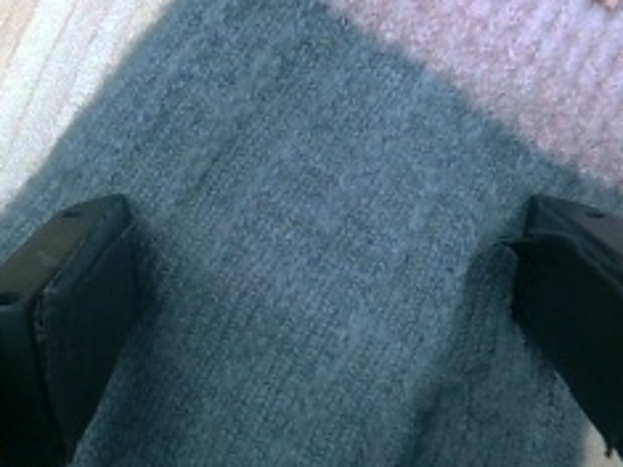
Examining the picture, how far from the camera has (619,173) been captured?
106 millimetres

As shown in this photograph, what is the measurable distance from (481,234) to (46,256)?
6.8 cm

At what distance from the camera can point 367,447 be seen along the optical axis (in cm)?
8.9

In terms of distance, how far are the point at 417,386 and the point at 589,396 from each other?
0.081ft

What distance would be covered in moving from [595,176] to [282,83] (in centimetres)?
5.9

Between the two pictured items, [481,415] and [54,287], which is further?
[481,415]

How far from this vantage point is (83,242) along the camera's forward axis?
0.080 meters

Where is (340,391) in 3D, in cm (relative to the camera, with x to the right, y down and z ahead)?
(0.4, 2.5, 9.0)

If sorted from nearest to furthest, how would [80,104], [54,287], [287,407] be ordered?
[54,287], [287,407], [80,104]

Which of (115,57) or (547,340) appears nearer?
(547,340)

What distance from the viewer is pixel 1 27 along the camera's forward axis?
11.7cm

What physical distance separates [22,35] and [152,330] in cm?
7.0

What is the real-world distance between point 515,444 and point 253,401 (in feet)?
0.139

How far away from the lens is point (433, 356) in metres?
0.092

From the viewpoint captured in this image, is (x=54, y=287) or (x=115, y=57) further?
(x=115, y=57)

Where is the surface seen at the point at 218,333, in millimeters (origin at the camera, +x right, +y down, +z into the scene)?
(-15, 16, 93)

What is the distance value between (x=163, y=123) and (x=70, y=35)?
0.036 metres

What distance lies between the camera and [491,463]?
0.090 metres

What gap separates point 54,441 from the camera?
66mm

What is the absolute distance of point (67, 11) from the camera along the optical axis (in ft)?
0.391

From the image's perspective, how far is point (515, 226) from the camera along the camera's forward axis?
0.101m

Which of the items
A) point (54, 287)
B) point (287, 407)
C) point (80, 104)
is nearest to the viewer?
point (54, 287)

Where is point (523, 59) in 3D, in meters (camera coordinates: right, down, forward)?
(0.039, -0.032, 0.109)
